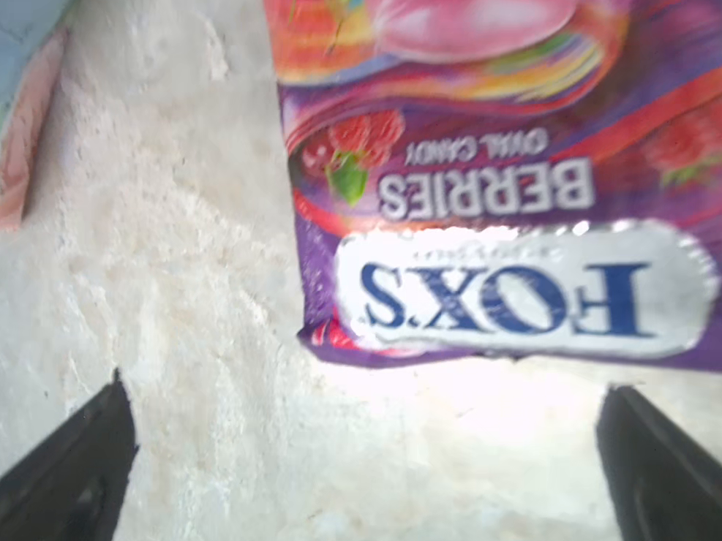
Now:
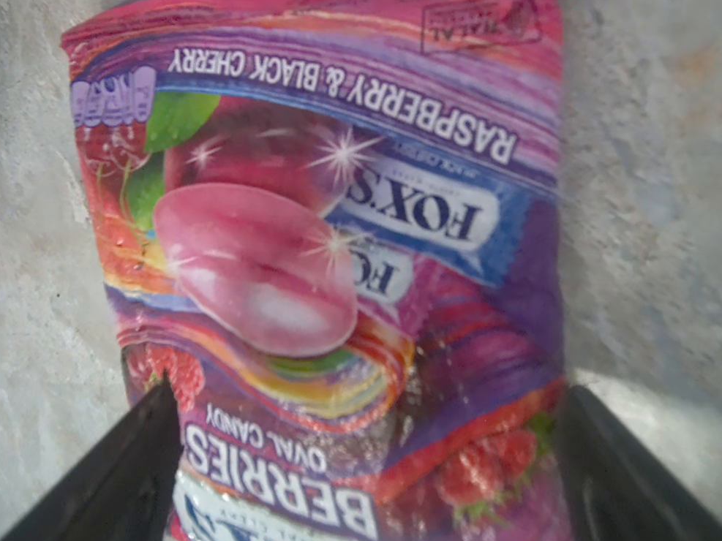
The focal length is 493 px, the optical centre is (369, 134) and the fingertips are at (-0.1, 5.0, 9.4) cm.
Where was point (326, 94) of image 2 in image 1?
out of view
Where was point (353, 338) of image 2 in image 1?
[574, 18]
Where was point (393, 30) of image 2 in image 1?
out of view
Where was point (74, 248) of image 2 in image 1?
[209, 105]
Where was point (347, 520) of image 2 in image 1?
[561, 197]
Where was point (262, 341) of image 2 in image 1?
[482, 48]
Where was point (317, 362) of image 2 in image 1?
[539, 48]
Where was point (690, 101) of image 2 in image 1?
out of view
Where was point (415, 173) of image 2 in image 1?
out of view
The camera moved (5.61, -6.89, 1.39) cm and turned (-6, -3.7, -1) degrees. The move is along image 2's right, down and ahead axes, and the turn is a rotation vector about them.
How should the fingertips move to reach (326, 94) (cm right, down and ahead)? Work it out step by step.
In image 1: out of view, so can't triangulate
Depth by eye ~ 9.0 cm
Right of the camera = (x - centre x) * depth / focal length = (326 - 369) * 9.0 / 493 = -0.8 cm
Down from the camera = (y - centre y) * depth / focal length = (94 - 134) * 9.0 / 493 = -0.7 cm
Offset = (right, down, depth) - fingertips = (-0.8, -0.7, 9.0) - (-0.1, 5.0, 9.4) = (-0.7, -5.7, -0.4) cm
Is that point where the fingertips would close? no
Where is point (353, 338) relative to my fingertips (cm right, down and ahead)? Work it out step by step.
In image 1: (574, 18)
Lens distortion: small
Without the rotation = (574, 18) rotated by (6, 3.7, 1) degrees = (622, -38)
Shift in y = -38 - 338 = -376 px
Pixels from centre = -38 - 134 = -172 px
Depth = (focal length * move down - pixels from centre * move ahead) / shift = (493 * (-6.89) - (-172) * 1.39) / (-376) = (-3396.77 - (-239.08)) / (-376) = -3157.69 / (-376) = 8.4 cm
Right of the camera ~ -0.3 cm
Down from the camera ~ 3.3 cm
Offset = (right, down, depth) - fingertips = (-0.3, 3.3, 8.4) - (-0.1, 5.0, 9.4) = (-0.2, -1.7, -1.0) cm
Is that point where the fingertips would close? no
